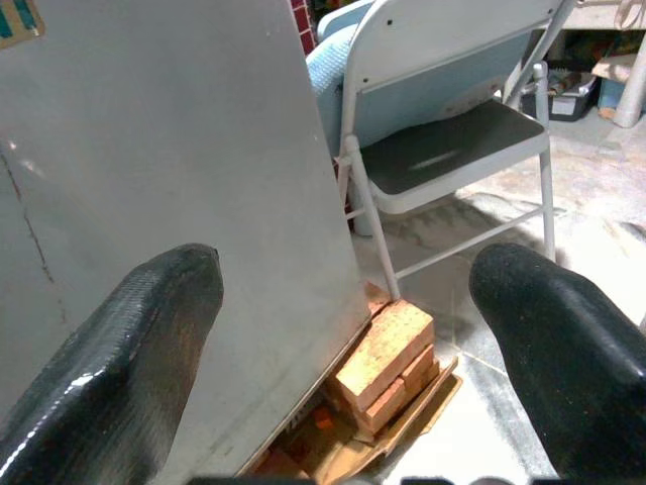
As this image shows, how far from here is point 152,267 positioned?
0.258 feet

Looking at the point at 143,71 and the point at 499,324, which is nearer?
the point at 499,324

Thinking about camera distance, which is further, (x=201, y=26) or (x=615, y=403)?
(x=201, y=26)

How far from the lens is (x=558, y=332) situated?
71 mm

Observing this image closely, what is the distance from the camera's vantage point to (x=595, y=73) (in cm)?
133.7

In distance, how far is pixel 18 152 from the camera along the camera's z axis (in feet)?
0.95

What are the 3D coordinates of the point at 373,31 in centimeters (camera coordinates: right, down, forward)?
(6.5, -27.6, 53.8)

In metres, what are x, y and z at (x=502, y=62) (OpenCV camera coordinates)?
(0.327, -0.329, 0.750)

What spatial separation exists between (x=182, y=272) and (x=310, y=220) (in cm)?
46.7

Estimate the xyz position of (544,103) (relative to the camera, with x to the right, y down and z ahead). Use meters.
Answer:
(0.434, -0.271, 0.804)

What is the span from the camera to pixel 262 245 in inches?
19.34

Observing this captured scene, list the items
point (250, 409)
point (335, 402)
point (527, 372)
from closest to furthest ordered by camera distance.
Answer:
point (527, 372)
point (250, 409)
point (335, 402)

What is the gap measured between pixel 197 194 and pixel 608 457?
0.39 m

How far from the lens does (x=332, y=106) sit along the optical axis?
647mm

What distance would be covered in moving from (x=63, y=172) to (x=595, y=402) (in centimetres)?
35.8

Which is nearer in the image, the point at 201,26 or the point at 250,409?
the point at 201,26

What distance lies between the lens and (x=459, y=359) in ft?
2.87

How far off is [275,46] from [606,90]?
1384mm

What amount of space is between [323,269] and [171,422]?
522 mm

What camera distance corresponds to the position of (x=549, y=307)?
2.91 inches

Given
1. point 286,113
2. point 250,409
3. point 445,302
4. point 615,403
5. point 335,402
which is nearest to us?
point 615,403

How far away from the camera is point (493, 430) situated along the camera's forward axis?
75.9 centimetres

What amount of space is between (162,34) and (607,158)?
1.32 meters
